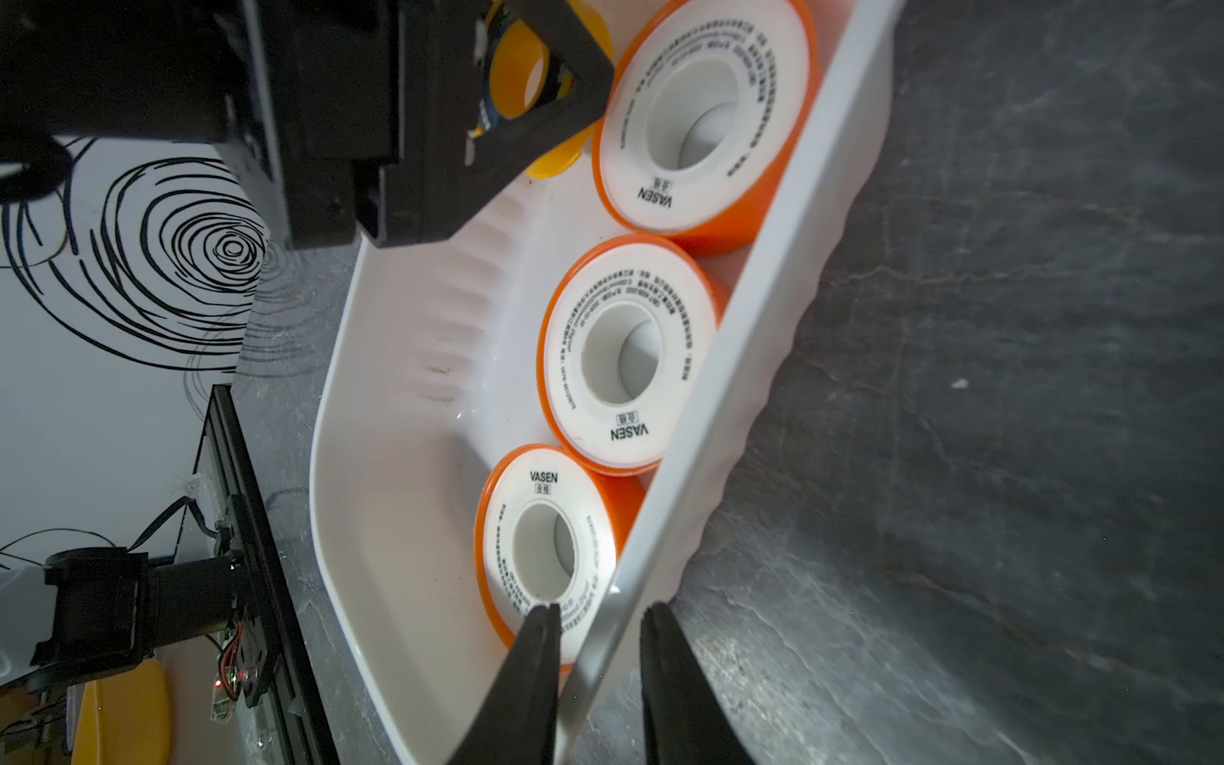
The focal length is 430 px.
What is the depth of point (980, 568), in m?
0.100
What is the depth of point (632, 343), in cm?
15.2
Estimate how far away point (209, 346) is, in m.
0.572
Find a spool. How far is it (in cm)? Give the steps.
Position in the image: (635, 309)
Endpoints: (573, 455), (667, 240)
Span in pixels = √((667 - 573)² + (455 - 240)²) = 235 px
Physical span ≈ 7.2 cm
Depth = focal length · physical span / span in pixels = 430 · 7.2 / 235 = 13.2 cm
